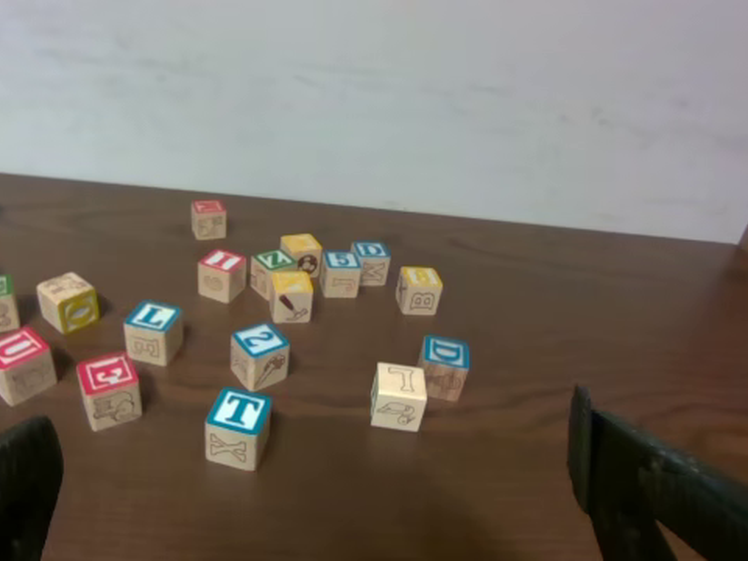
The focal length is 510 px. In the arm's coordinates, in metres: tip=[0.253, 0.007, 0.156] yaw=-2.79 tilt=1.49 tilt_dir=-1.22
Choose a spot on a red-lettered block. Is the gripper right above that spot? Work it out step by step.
Red-lettered block: at (109, 381)
Going straight down, the gripper lands: below the picture
Gap right in the picture ≈ -0.110 m
Gap up in the picture ≈ 0.160 m
Picture right, in the arm's axes = (cos(yaw), sin(yaw)) = (cos(-2.79), sin(-2.79)) = (-0.939, -0.344)
Picture up, in the arm's axes = (-sin(yaw), cos(yaw)) = (0.344, -0.939)
Move = gap right · picture right + gap up · picture up = -0.110 · (-0.939, -0.344) + 0.160 · (0.344, -0.939) = (0.158, -0.112) m
Goal = tip + move = (0.253, 0.007) + (0.158, -0.112) = (0.411, -0.105) m
Distance to move = √(0.158² + (-0.112)²) = 0.194 m
Lined up (within 0.02 m)? 0.194 ≥ 0.02, so no
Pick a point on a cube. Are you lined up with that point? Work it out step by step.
Cube: at (239, 418)
Going straight down, the gripper lands: below the picture
Gap right in the picture ≈ -0.032 m
Gap up in the picture ≈ 0.140 m
Picture right, in the arm's axes = (cos(yaw), sin(yaw)) = (cos(-2.79), sin(-2.79)) = (-0.939, -0.344)
Picture up, in the arm's axes = (-sin(yaw), cos(yaw)) = (0.344, -0.939)
Move = gap right · picture right + gap up · picture up = -0.032 · (-0.939, -0.344) + 0.140 · (0.344, -0.939) = (0.078, -0.120) m
Goal = tip + move = (0.253, 0.007) + (0.078, -0.120) = (0.331, -0.113) m
Distance to move = √(0.078² + (-0.120)²) = 0.143 m
Lined up (within 0.02 m)? 0.143 ≥ 0.02, so no
